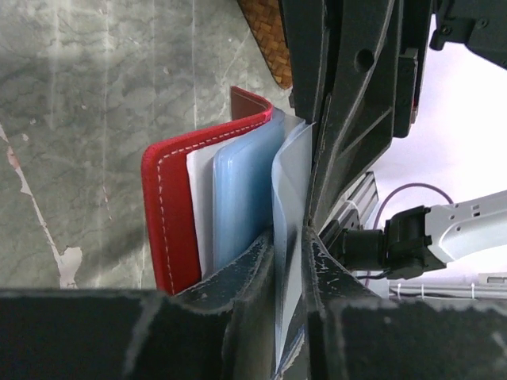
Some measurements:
**Question:** If I wanted my jaws lined up with the red card holder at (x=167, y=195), how far would I slide sideways? Roughly is fine.
**Answer:** left 0.03 m

